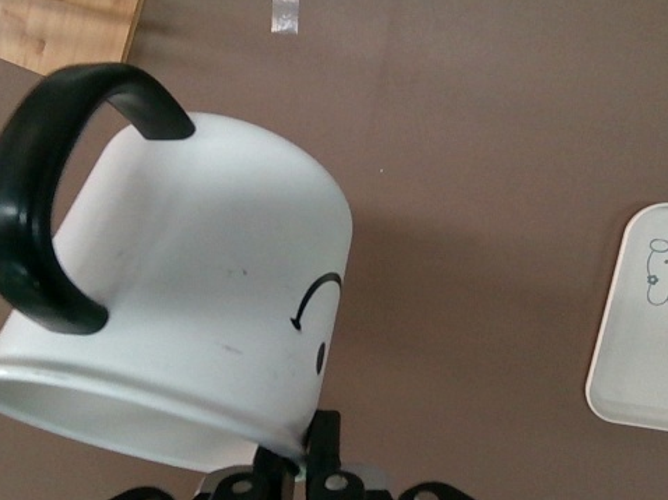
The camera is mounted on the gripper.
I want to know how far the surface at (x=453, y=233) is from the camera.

About 50.8 cm.

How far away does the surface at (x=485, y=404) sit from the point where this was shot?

About 54.4 cm.

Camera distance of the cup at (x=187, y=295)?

About 12.7 cm.

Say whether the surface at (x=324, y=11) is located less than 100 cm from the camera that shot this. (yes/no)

Yes.

